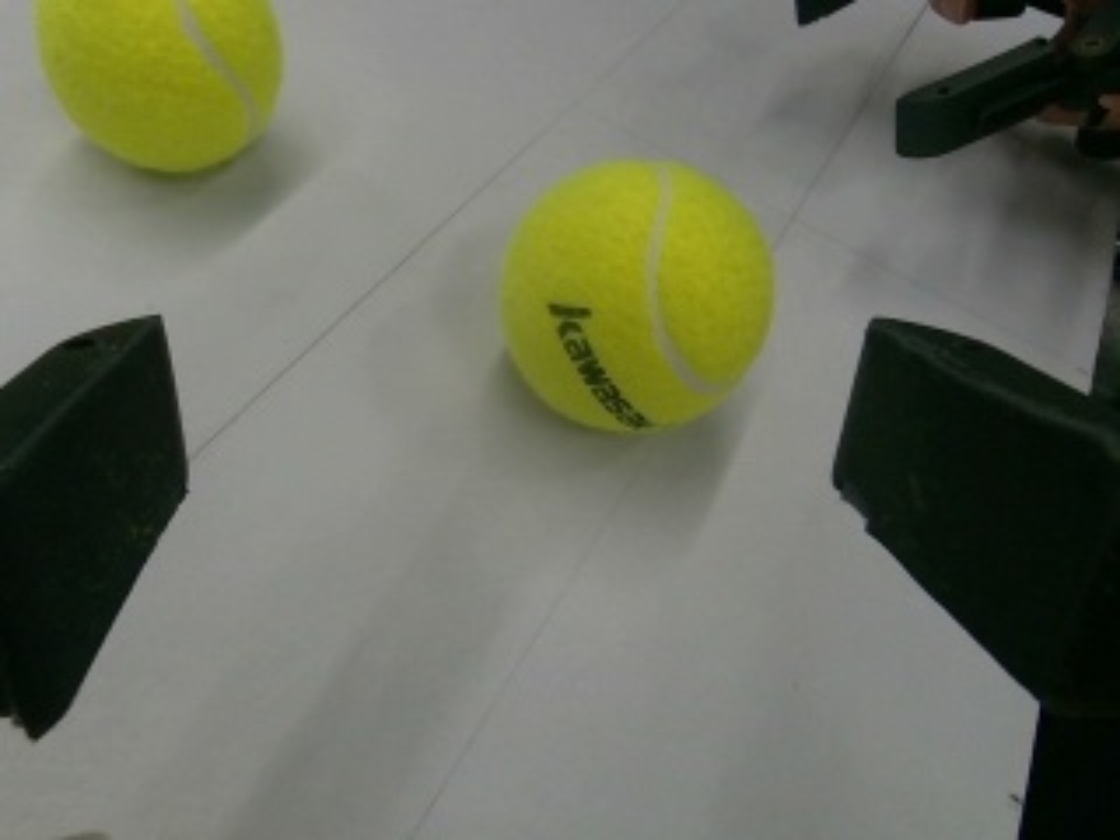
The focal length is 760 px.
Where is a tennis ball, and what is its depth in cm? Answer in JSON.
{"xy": [638, 292], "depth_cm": 16.0}
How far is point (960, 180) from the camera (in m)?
0.30
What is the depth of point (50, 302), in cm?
20.5
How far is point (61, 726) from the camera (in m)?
0.15
